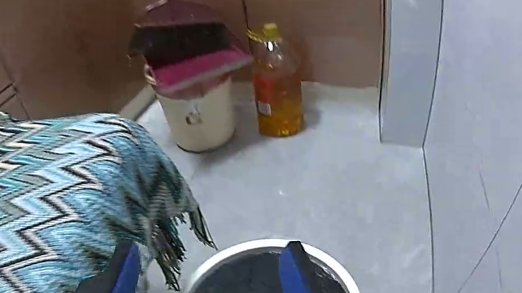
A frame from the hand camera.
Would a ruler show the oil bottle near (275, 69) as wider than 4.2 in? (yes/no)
yes

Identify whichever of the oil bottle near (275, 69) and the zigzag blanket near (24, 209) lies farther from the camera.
oil bottle

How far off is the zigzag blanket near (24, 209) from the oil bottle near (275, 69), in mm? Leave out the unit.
825

